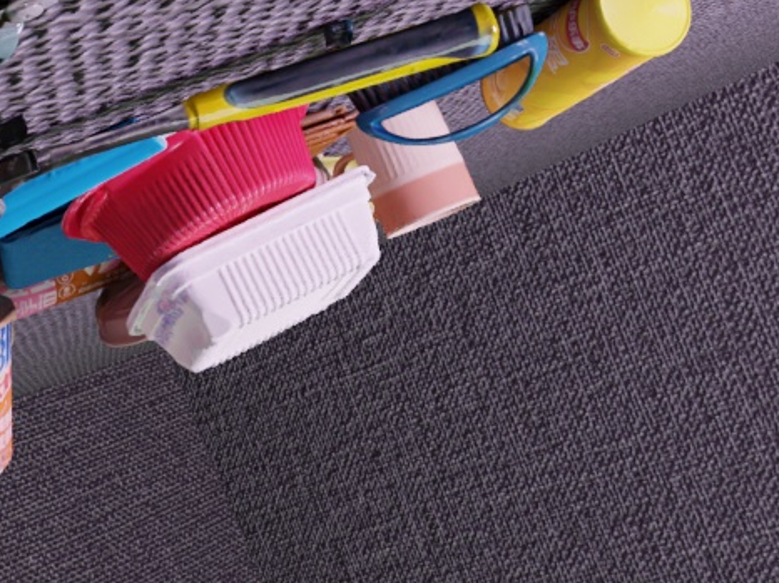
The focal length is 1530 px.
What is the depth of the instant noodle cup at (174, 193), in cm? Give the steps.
Edge pixels: (69, 236), (304, 109)
Real size parallel to the image plane ≈ 17.7 cm
Apparent size = √((304 − 69)² + (236 − 109)²) = 267 px
Distance = focal length × real size / apparent size = 1530 × 17.7 / 267 = 101.4 cm
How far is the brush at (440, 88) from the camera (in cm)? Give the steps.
Edge pixels: (358, 128), (546, 37)
Real size parallel to the image plane ≈ 14.5 cm
Apparent size = √((546 − 358)² + (128 − 37)²) = 209 px
Distance = focal length × real size / apparent size = 1530 × 14.5 / 209 = 106.1 cm
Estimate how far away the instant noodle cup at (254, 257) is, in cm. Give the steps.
Edge pixels: (129, 332), (372, 211)
Real size parallel to the image plane ≈ 18.4 cm
Apparent size = √((372 − 129)² + (332 − 211)²) = 271 px
Distance = focal length × real size / apparent size = 1530 × 18.4 / 271 = 103.9 cm
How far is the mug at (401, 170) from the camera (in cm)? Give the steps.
Edge pixels: (390, 118), (434, 222)
Real size parallel to the image plane ≈ 9.4 cm
Apparent size = √((434 − 390)² + (222 − 118)²) = 113 px
Distance = focal length × real size / apparent size = 1530 × 9.4 / 113 = 127.3 cm
